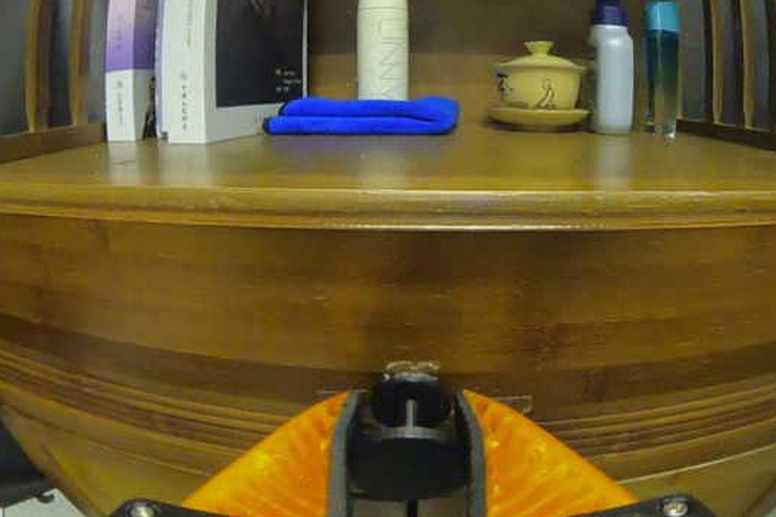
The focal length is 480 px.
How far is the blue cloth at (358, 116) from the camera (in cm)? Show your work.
Actual size ≈ 13.5 cm
Opposite edges: (278, 116), (457, 116)
Size in pixels = 457 − 278 = 179 px
Depth = focal length × actual size ÷ size in pixels = 480 × 13.5 ÷ 179 = 36.2 cm
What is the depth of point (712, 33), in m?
0.356
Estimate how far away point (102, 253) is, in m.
0.157
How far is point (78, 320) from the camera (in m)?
0.163
